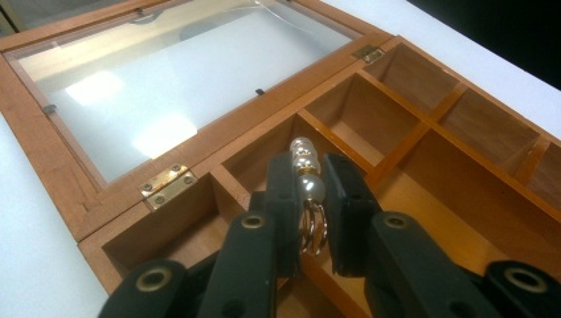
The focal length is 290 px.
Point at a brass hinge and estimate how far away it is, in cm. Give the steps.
Pixel: (176, 179)
Edge pixels: (145, 199), (188, 171)
Size in pixels = sqrt((188 - 145)^2 + (199 - 171)^2) = 51 px
Physical size: about 2.4 cm
Depth = focal length * physical size / size in pixels = 290 * 2.4 / 51 = 13.6 cm
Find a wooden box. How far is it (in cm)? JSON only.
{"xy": [458, 163], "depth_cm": 18.6}
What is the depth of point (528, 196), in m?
0.168
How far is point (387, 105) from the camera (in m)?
0.200
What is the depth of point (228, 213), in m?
0.167
